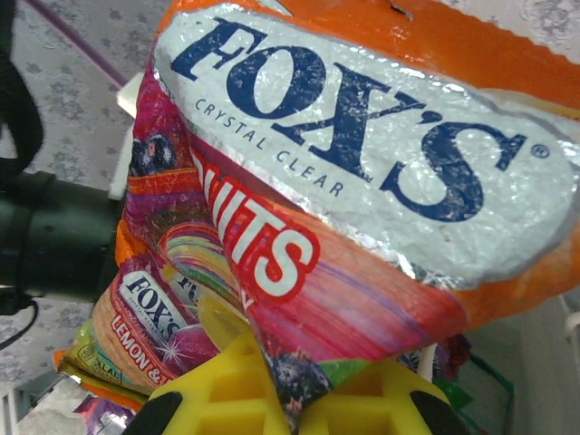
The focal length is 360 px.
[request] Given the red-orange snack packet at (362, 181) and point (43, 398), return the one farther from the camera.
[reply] I'd go with point (43, 398).
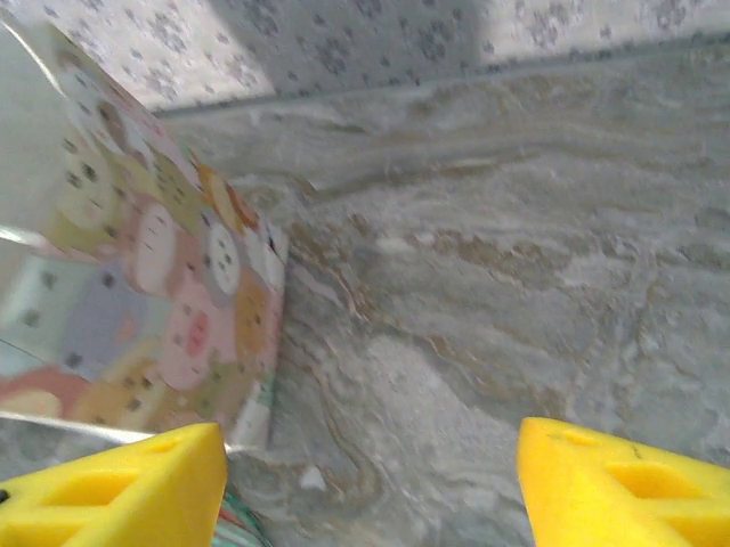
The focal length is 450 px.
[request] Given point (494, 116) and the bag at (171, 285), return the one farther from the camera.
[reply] I'd go with point (494, 116).
